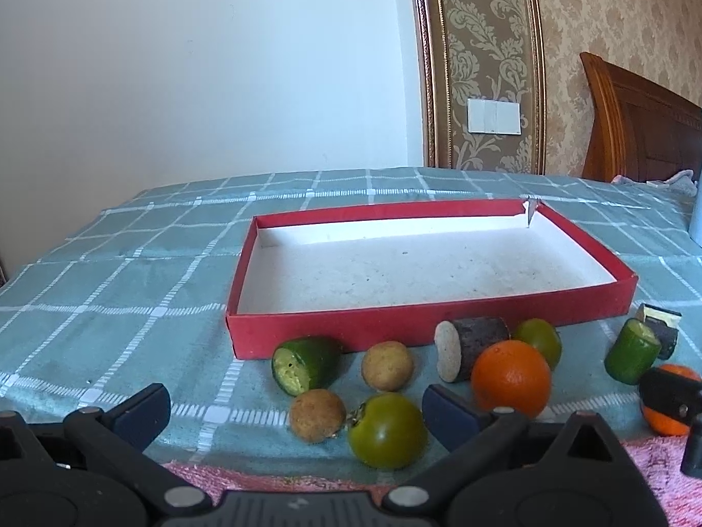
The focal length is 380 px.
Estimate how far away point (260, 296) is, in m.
0.304
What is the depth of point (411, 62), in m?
0.782
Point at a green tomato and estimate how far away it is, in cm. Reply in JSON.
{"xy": [388, 433], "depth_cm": 15.0}
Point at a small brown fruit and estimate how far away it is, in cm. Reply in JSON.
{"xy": [317, 412], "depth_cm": 17.2}
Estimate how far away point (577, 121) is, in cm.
89.0
